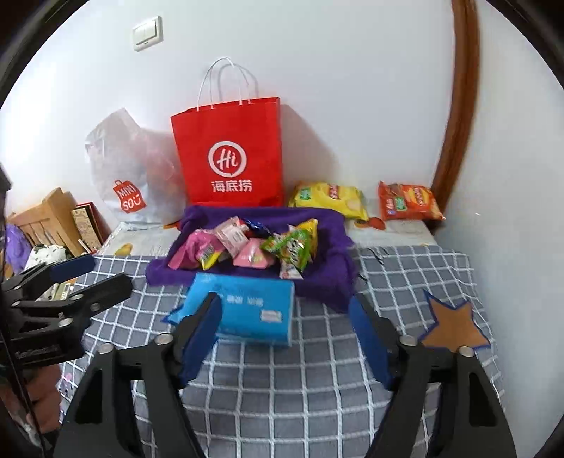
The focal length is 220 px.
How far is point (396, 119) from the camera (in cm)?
43.9
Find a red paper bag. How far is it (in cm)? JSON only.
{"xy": [230, 148], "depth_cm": 41.3}
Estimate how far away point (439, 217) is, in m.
0.501
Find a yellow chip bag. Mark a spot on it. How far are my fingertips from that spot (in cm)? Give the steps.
Where the fingertips would meet: pixel (288, 299), depth ~ 12.9 cm
Yellow chip bag: pixel (343, 199), depth ~ 51.5 cm
Ahead = object depth - fingertip depth = 51.5 - 12.9 = 38.6 cm
Right of the fingertips ~ 14.0 cm
Down from the fingertips ~ -13.6 cm
Straight-line distance = sqrt(ahead**2 + right**2 + down**2) = sqrt(38.6**2 + 14.0**2 + (-13.6)**2) = 43.3 cm
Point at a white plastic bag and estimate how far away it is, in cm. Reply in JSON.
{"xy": [138, 178], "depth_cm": 39.8}
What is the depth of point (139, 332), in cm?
28.7
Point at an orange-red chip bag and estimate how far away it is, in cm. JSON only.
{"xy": [400, 201], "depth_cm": 50.9}
